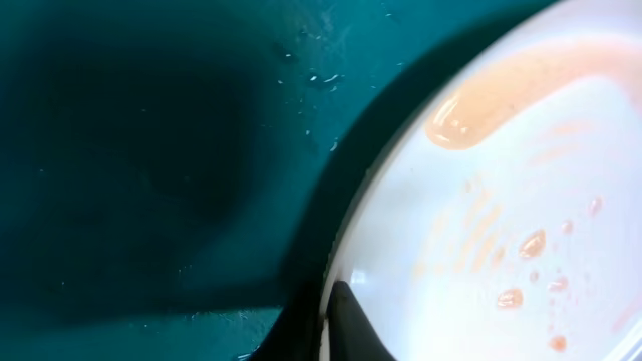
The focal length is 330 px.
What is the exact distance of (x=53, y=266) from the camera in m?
0.08

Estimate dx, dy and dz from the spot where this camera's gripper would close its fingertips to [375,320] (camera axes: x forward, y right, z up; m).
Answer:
(0.004, 0.017, -0.009)

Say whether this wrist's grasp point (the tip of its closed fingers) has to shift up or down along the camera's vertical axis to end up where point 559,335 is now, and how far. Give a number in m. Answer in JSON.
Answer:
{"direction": "down", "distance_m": 0.029}

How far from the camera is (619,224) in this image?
12.2 cm

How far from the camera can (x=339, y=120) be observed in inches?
3.29

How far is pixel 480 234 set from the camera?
0.10m

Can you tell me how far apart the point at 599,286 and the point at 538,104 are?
0.286 ft

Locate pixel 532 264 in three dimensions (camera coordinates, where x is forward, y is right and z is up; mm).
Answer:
(113, 73, -29)

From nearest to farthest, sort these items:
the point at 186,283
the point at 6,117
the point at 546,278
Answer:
the point at 6,117 < the point at 186,283 < the point at 546,278

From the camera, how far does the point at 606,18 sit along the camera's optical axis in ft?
0.31

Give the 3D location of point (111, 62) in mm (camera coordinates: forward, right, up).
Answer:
(68, -44, 25)

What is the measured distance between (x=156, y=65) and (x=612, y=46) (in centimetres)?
12.7

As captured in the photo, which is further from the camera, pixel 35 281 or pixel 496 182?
pixel 496 182

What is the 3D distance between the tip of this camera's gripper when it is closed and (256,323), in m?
0.02

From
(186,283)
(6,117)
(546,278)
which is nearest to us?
(6,117)

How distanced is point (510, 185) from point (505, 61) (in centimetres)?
3.7

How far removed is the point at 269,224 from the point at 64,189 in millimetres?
47

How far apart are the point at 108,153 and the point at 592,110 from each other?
137mm

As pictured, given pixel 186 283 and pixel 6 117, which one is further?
pixel 186 283

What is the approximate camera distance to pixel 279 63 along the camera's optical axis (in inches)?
3.00

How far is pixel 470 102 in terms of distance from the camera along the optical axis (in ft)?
0.29

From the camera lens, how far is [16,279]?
7.5 cm

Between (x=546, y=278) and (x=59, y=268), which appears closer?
(x=59, y=268)

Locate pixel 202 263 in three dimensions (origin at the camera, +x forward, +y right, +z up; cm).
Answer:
(8.6, -3.2, -2.2)

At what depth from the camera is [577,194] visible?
0.361 feet

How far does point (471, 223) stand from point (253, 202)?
0.217 ft

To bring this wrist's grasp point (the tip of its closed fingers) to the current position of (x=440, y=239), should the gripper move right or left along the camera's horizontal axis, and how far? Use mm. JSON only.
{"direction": "right", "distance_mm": 36}
